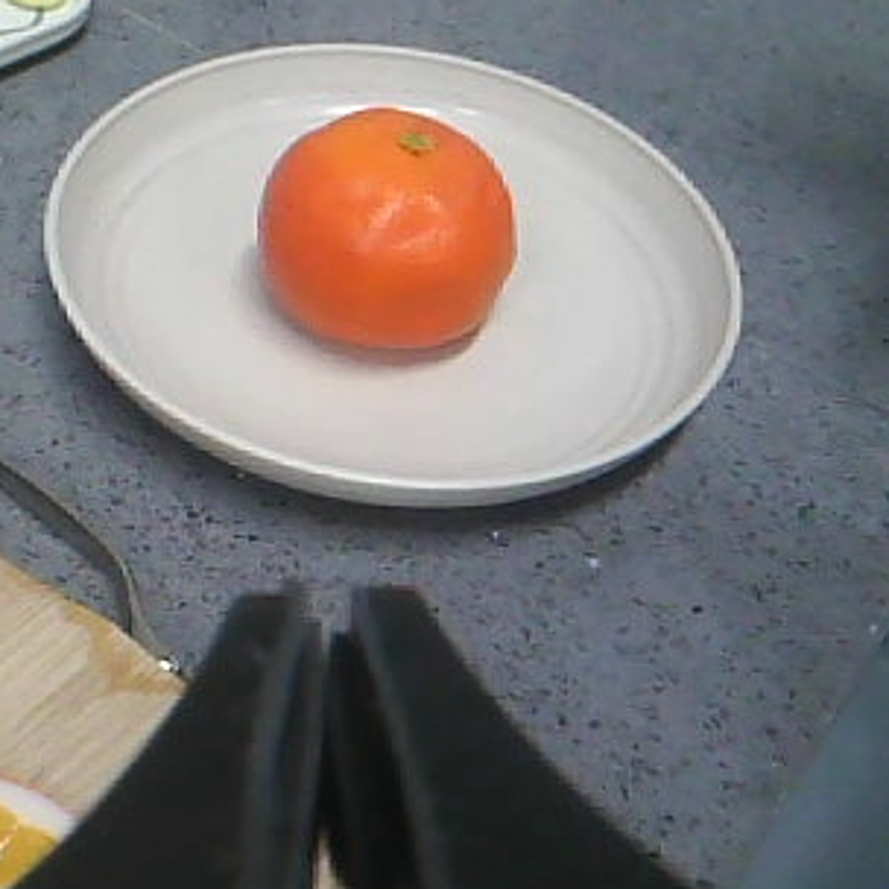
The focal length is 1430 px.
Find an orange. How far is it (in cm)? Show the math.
Location: (384, 217)
Opposite edges: (258, 228), (513, 228)
Apparent span = 513 - 258 = 255 px
Actual span ~ 7.1 cm
Distance = focal length * actual span / apparent span = 1430 * 7.1 / 255 = 39.8 cm
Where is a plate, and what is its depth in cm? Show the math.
Location: (603, 343)
Opposite edges: (51, 274), (738, 274)
Apparent span = 738 - 51 = 687 px
Actual span ~ 19.5 cm
Distance = focal length * actual span / apparent span = 1430 * 19.5 / 687 = 40.6 cm
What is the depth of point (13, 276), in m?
0.42
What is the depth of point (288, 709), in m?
0.10
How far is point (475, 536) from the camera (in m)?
0.37
